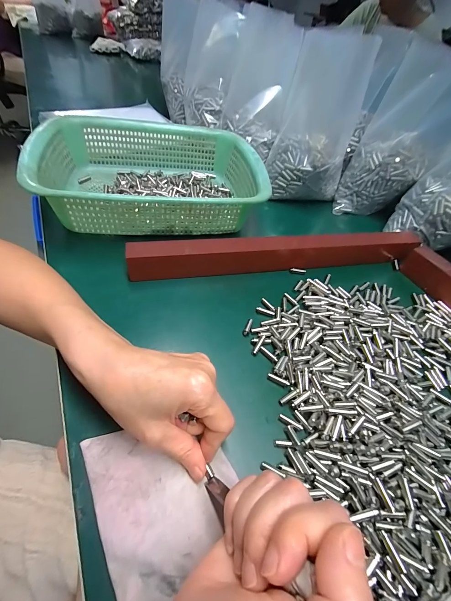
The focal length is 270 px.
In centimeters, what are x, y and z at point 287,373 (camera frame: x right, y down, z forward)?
(5.9, 6.9, 25.2)

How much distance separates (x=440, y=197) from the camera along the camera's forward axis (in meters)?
0.366

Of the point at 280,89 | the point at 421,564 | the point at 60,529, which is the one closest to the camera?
the point at 421,564

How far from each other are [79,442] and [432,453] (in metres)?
0.276

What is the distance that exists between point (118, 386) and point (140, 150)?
0.419m

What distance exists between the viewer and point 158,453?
201 mm

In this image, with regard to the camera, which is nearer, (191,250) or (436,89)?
(191,250)

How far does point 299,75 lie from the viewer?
42.7 cm

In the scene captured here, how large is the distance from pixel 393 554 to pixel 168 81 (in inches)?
33.01

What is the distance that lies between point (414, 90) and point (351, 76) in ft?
0.288

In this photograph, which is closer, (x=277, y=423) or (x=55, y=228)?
(x=277, y=423)

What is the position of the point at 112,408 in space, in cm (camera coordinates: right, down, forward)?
(-7.3, 7.0, 17.3)

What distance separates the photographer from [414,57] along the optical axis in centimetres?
36.0

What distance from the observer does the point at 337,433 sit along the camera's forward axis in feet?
0.707

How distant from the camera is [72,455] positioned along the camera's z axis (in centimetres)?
19.5

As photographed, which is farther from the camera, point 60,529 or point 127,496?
point 60,529

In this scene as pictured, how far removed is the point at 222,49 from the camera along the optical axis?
20.49 inches

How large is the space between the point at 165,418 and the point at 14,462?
276mm

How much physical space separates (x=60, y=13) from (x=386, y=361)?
5.475 feet

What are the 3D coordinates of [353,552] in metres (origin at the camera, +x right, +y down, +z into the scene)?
(0.047, 0.093, 0.097)

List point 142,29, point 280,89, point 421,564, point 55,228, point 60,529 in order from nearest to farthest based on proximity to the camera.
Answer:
1. point 421,564
2. point 60,529
3. point 55,228
4. point 280,89
5. point 142,29

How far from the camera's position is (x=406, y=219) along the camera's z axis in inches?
15.86

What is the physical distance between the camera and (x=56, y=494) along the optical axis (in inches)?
11.34
